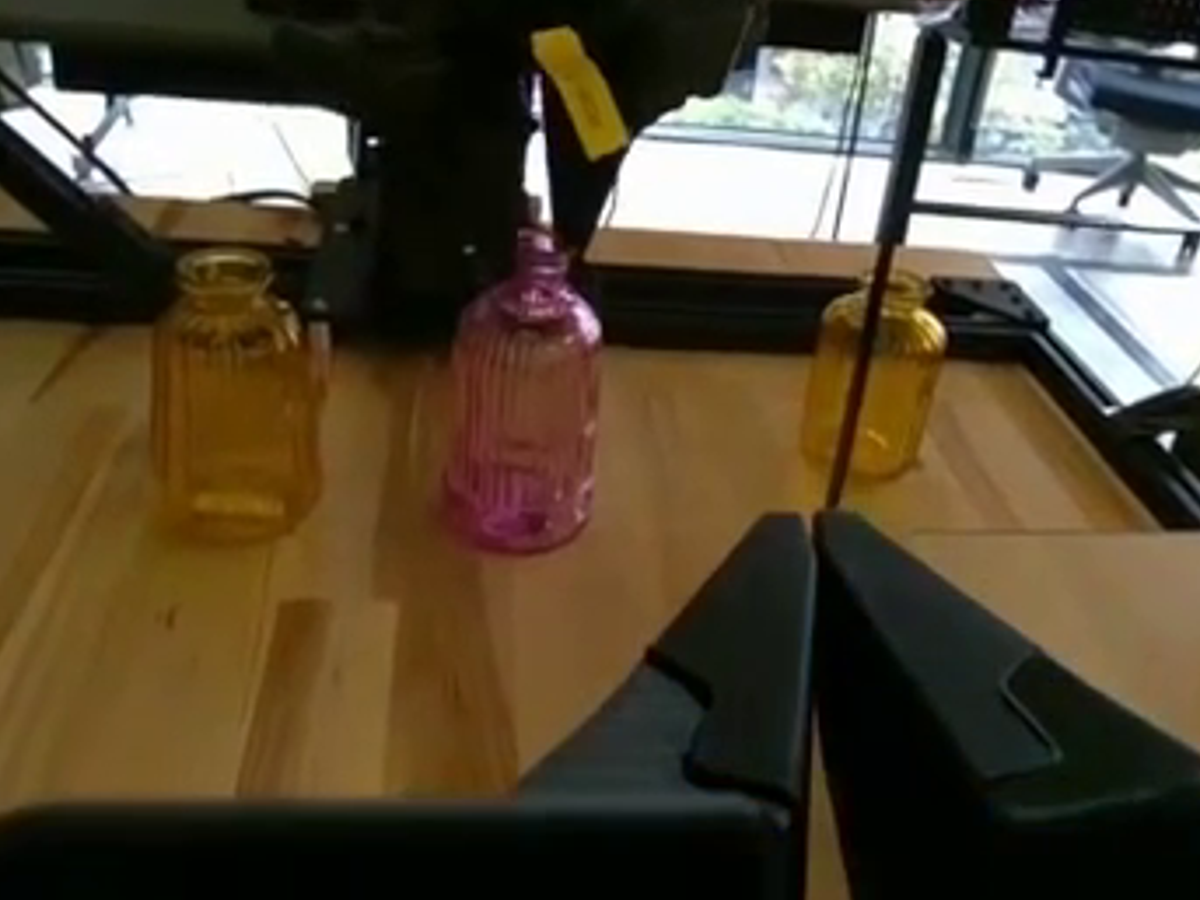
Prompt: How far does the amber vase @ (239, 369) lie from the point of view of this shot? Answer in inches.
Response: 17.1 in or so.

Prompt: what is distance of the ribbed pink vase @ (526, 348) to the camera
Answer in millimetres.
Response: Somewhere near 453 mm.

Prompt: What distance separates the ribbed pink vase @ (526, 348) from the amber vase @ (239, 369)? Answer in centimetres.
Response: I get 10.9 cm.

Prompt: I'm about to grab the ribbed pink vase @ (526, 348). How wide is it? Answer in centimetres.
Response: Maybe 5.7 cm.

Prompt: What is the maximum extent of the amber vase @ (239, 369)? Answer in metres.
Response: Roughly 0.115 m at its longest.

